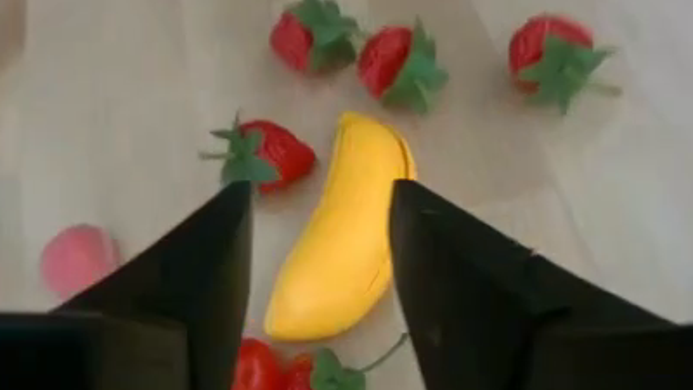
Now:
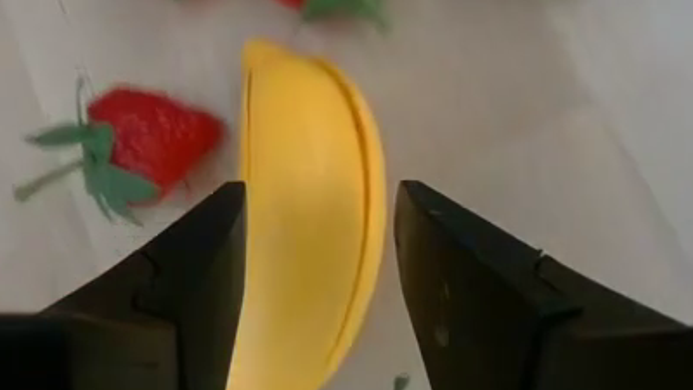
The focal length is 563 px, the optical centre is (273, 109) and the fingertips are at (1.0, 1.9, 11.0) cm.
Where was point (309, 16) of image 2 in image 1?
[384, 104]
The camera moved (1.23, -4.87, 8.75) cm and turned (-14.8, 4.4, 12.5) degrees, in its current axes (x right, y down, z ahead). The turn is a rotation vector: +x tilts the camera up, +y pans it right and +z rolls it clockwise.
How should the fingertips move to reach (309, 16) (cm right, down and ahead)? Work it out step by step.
Match in image 1: (384, 104)
Lens distortion: small
Without the rotation = (384, 104) rotated by (14.8, -4.4, -12.5) degrees = (323, -63)
Disparity in y = -63 - 16 = -79 px
Pixels from centre = -63 - 109 = -172 px
Depth = (focal length · move down - pixels from centre · move ahead) / disparity = (563 · (-4.87) - (-172) · 8.75) / (-79) = (-2741.81 - (-1505)) / (-79) = -1236.81 / (-79) = 15.7 cm
Right of the camera = (x - centre x) · depth / focal length = (309 - 273) · 15.7 / 563 = 1.0 cm
Down from the camera = (y - centre y) · depth / focal length = (16 - 109) · 15.7 / 563 = -2.6 cm
Offset = (right, down, depth) - fingertips = (1.0, -2.6, 15.7) - (1.0, 1.9, 11.0) = (0.0, -4.5, 4.7) cm
Between the fingers? no
